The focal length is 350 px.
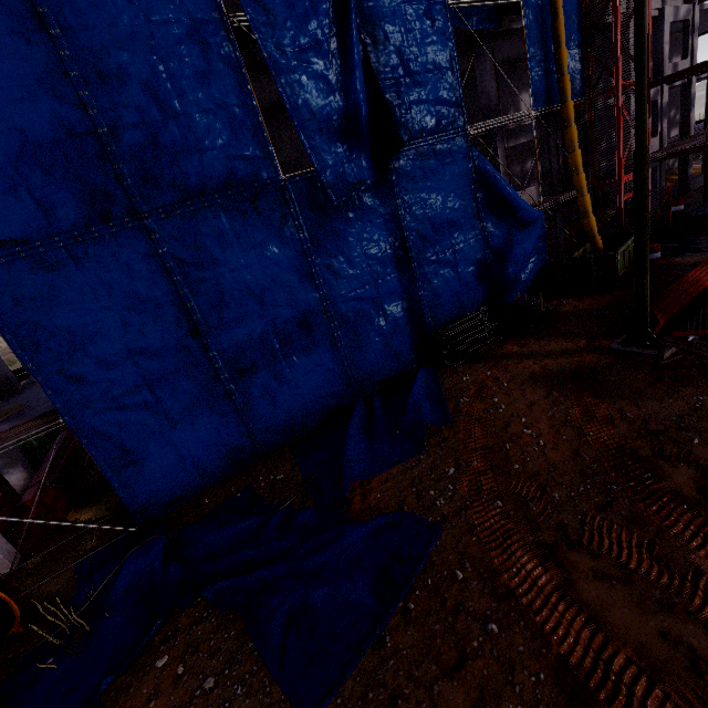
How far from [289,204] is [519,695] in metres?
12.0

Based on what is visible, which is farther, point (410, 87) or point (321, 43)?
point (410, 87)

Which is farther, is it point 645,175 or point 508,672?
point 645,175

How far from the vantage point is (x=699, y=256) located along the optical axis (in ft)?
53.0

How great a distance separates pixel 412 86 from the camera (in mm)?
12227

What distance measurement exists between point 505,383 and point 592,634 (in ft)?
23.8

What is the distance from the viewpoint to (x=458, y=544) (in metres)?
7.14

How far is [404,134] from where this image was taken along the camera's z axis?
1242 centimetres

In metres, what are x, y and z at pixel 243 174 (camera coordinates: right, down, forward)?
(-3.16, -5.17, 10.17)

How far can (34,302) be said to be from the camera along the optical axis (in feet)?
27.8

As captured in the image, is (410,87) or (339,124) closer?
(339,124)

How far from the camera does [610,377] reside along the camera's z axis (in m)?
10.4

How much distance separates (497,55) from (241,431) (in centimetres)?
2276

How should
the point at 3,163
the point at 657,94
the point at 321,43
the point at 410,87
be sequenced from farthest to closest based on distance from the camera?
the point at 657,94 > the point at 410,87 > the point at 321,43 > the point at 3,163

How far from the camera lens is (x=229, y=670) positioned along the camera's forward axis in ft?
20.7

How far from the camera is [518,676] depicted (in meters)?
5.18

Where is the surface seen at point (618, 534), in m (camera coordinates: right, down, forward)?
(4.78, 3.26, 6.39)

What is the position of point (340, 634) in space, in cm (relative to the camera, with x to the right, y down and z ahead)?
(-24, 497, 627)

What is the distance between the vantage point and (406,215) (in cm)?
1309

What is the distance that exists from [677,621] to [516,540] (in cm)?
234

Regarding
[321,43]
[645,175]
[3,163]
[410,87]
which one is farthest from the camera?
[410,87]

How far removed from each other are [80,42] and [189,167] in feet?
10.2

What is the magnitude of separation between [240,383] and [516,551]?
28.0 feet
